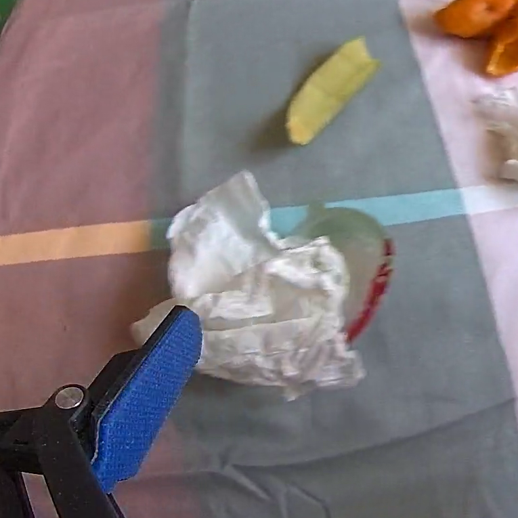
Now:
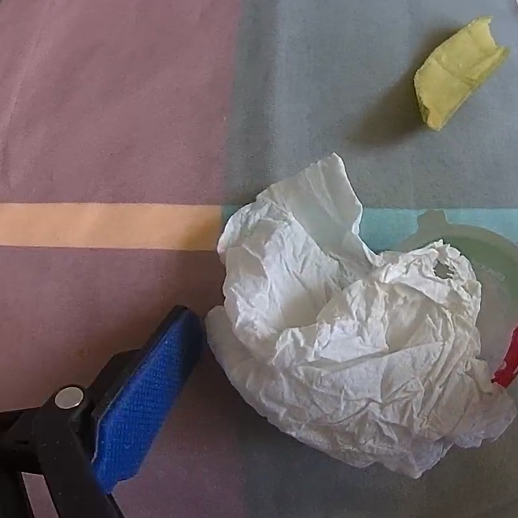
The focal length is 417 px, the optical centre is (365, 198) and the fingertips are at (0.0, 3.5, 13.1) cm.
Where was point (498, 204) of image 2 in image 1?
[364, 195]
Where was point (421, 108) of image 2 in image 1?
[288, 129]
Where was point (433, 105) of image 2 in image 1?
[302, 124]
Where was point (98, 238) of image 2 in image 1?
[72, 250]
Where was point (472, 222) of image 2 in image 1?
[348, 208]
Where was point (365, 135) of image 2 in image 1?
[252, 155]
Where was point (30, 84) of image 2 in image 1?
[15, 146]
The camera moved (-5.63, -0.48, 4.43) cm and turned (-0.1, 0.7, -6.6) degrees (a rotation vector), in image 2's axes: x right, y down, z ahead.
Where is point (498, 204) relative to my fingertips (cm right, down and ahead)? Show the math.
Same point in image 1: (364, 195)
Lens distortion: small
Corrected for the turn = (364, 195) rotated by (0.1, -0.7, 6.6) degrees = (359, 194)
Parallax in x = 359 - 498 = -139 px
Pixels from centre = 359 - 365 = -6 px
Depth = (focal length × move right - pixels from centre × move ahead) / parallax = (417 × (-5.63) - (-6) × 4.43) / (-139) = (-2347.71 - (-26.58)) / (-139) = -2321.13 / (-139) = 16.7 cm
Right of the camera ≈ 5.5 cm
Down from the camera ≈ 0.3 cm
Offset = (right, down, depth) - fingertips = (5.5, 0.3, 16.7) - (0.0, 3.5, 13.1) = (5.5, -3.2, 3.6) cm
If I closed now, would that point be between the fingertips? no
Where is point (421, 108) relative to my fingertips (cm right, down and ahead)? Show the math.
Same point in image 1: (288, 129)
Lens distortion: small
Corrected for the turn = (288, 129) rotated by (0.1, -0.7, 6.6) degrees = (291, 119)
Parallax in x = 291 - 421 = -130 px
Pixels from centre = 291 - 365 = -74 px
Depth = (focal length × move right - pixels from centre × move ahead) / parallax = (417 × (-5.63) - (-74) × 4.43) / (-130) = (-2347.71 - (-327.82)) / (-130) = -2019.89 / (-130) = 15.5 cm
Right of the camera = (x - centre x) × depth / focal length = (421 - 365) × 15.5 / 417 = 2.1 cm
Down from the camera = (y - centre y) × depth / focal length = (108 - 198) × 15.5 / 417 = -3.3 cm
Offset = (right, down, depth) - fingertips = (2.1, -3.3, 15.5) - (0.0, 3.5, 13.1) = (2.1, -6.8, 2.4) cm
If I closed now, would that point be between the fingertips? no
